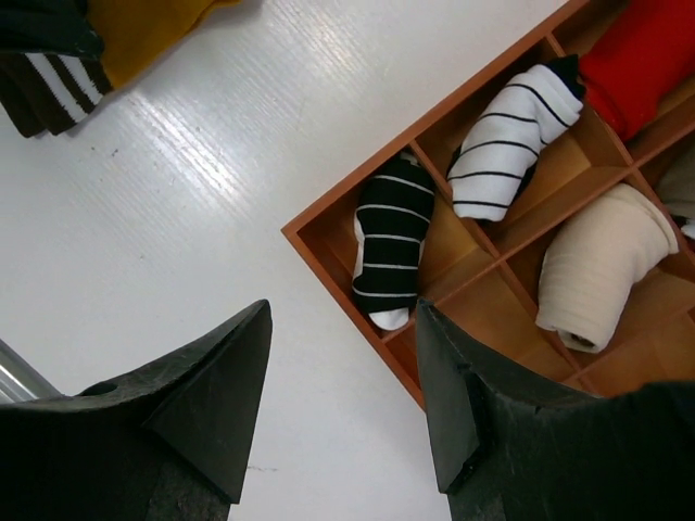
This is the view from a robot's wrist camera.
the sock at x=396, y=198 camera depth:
242 millimeters
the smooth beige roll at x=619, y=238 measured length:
86 millimeters
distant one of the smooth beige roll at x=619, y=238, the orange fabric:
the orange fabric
